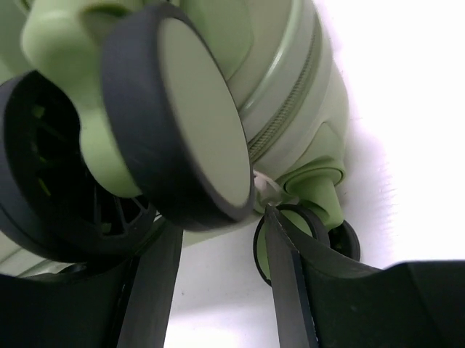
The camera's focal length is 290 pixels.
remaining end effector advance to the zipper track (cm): 2.8
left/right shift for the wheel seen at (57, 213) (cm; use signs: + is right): -3.7
